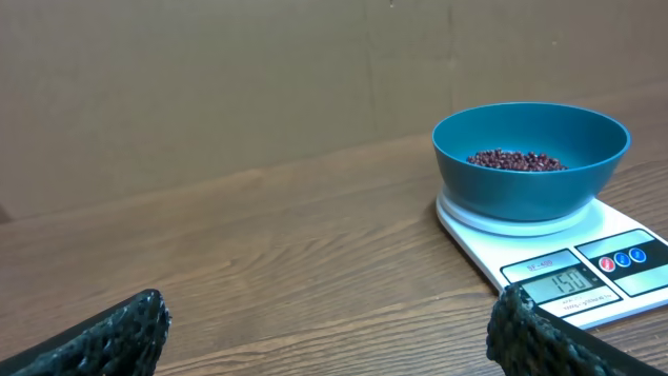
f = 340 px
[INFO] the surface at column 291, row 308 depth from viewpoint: 319 millimeters
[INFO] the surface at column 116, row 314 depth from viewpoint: 76 millimeters
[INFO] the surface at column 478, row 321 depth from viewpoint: 273 millimeters
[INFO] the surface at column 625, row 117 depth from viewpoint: 546 millimeters
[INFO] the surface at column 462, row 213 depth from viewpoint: 340 millimeters
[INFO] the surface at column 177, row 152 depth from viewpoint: 588 millimeters
